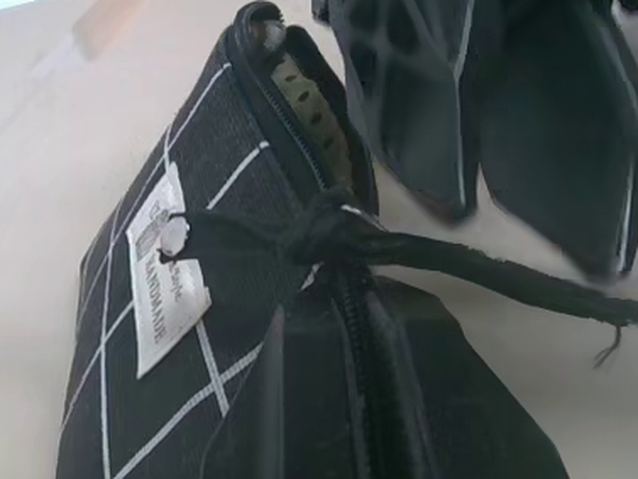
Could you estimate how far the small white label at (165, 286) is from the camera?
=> 17.0 cm
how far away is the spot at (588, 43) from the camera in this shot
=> 11.0 cm
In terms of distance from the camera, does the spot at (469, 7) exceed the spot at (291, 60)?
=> No
